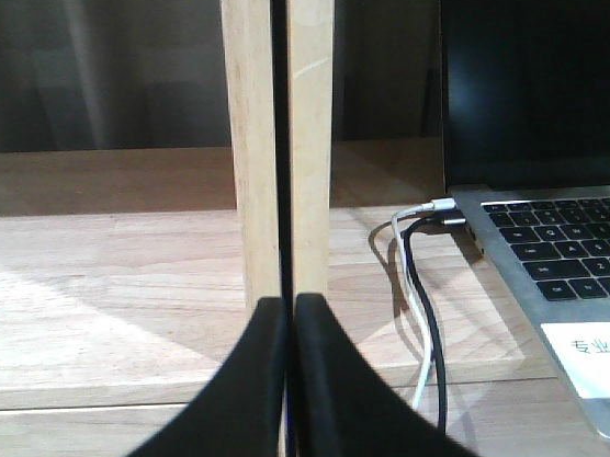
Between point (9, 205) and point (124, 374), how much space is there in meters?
0.237

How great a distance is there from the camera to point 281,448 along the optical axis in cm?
6.6

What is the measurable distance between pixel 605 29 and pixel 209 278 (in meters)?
0.367

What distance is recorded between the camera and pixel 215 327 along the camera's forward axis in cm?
33.0

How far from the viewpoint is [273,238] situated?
24.8 centimetres

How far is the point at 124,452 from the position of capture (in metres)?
0.330

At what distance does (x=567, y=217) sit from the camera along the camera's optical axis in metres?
0.407

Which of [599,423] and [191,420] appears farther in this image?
[599,423]

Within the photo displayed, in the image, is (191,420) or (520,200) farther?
(520,200)

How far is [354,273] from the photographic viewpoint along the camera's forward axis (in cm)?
37.7

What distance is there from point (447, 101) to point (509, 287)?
0.550 ft

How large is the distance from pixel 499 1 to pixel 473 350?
275 millimetres

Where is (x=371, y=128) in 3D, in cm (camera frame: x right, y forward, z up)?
(8.0, 65.4, 12.1)

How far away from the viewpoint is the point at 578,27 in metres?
0.433

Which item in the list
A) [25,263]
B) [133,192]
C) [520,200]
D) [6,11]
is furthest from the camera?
[6,11]

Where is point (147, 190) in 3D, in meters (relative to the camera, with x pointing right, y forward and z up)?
(-0.138, 0.472, 0.034)

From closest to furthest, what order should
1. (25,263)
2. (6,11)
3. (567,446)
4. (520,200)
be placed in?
(567,446) < (25,263) < (520,200) < (6,11)

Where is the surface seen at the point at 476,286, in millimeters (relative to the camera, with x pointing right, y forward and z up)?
(113, 364, -38)

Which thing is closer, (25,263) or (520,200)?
(25,263)

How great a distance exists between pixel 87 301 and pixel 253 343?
28.9 centimetres

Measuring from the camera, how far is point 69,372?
0.995 feet

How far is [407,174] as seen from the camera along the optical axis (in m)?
0.494
